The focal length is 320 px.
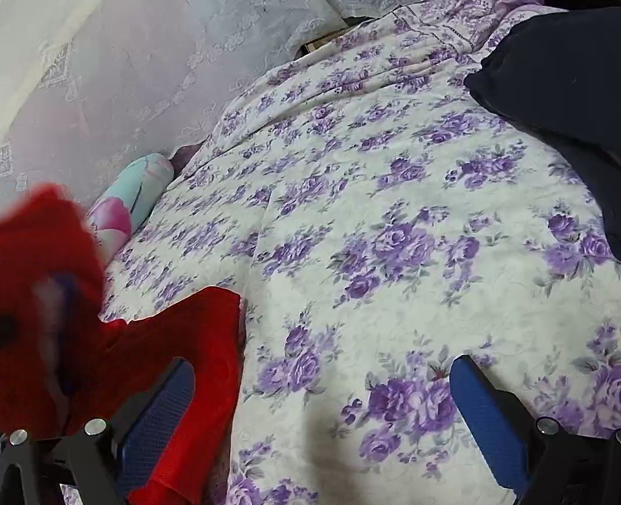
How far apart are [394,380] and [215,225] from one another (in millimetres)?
318

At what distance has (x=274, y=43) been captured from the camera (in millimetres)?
597

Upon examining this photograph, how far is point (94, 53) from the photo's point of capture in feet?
2.006

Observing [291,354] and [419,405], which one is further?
[291,354]

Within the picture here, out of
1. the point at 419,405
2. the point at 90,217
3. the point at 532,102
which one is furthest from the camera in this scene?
the point at 90,217

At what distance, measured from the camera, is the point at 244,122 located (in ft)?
2.072

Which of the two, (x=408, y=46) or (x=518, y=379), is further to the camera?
(x=408, y=46)

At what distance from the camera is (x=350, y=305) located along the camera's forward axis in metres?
0.174

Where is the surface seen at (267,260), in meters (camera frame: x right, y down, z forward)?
(-0.035, 0.007, 0.262)

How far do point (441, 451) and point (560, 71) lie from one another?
0.240m

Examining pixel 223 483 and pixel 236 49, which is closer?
pixel 223 483

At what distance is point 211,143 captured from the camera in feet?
2.351

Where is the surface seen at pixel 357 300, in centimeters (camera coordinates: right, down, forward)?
(2.6, 2.7, 17.4)

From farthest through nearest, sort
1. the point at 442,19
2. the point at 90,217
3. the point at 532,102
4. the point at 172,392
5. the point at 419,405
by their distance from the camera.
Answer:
the point at 90,217, the point at 442,19, the point at 532,102, the point at 419,405, the point at 172,392

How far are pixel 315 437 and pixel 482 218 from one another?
14.7 cm

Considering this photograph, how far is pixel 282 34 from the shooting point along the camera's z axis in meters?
0.581

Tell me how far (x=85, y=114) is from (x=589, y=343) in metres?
1.110

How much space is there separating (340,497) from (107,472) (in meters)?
0.090

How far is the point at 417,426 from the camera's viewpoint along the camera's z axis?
10.6 cm

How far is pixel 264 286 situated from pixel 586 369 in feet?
0.680

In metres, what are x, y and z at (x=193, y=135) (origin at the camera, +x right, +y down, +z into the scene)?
(-0.323, -0.325, 0.796)

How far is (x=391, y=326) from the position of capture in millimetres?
149

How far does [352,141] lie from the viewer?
0.367m
